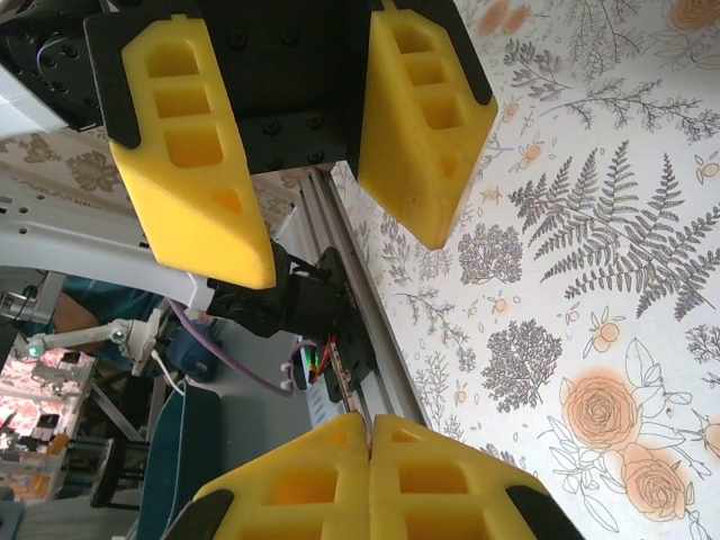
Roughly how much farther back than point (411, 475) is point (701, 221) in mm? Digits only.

154

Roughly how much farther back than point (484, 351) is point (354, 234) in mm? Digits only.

221

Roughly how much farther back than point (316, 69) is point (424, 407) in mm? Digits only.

202

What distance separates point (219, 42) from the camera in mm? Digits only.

127

